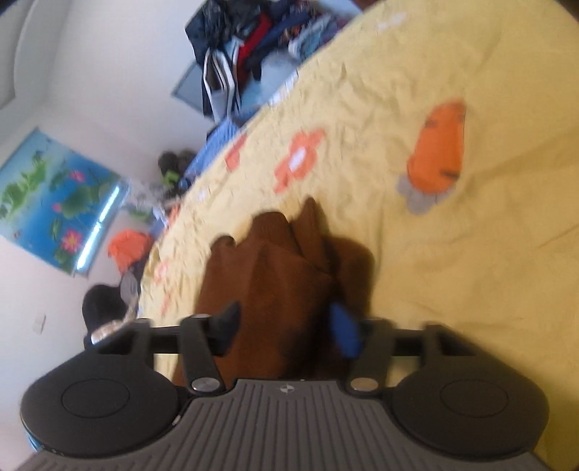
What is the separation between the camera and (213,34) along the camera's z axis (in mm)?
1410

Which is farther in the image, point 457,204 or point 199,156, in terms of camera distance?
point 199,156

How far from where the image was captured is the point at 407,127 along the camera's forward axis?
19.1 cm

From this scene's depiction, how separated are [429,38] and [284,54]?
176.6 centimetres

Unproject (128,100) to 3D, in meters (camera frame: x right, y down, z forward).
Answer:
(-1.687, -1.520, 2.204)

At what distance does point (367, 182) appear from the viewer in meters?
0.21

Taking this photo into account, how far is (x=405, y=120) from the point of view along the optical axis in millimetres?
196

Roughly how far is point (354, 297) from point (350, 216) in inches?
3.09

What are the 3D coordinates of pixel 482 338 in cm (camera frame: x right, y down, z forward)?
(9.1, 4.4, 9.5)

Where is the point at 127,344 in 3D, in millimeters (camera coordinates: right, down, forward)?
(-52, 33, 72)

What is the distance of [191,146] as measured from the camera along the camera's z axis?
2812 millimetres

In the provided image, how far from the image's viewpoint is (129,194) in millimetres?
2381

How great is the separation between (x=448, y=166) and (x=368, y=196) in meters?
0.07

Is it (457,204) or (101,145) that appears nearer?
(457,204)

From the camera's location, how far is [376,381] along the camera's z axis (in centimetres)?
5.9

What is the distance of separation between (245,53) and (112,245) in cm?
161.8

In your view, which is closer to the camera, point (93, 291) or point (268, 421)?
point (268, 421)

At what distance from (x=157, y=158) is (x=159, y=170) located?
7.06 inches

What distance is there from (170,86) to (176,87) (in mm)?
64

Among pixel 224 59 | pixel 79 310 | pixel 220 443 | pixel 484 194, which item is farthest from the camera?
pixel 79 310

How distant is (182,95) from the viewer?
225.0 centimetres

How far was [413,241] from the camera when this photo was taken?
15.2 cm

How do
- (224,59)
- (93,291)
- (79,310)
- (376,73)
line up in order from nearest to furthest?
1. (376,73)
2. (93,291)
3. (224,59)
4. (79,310)
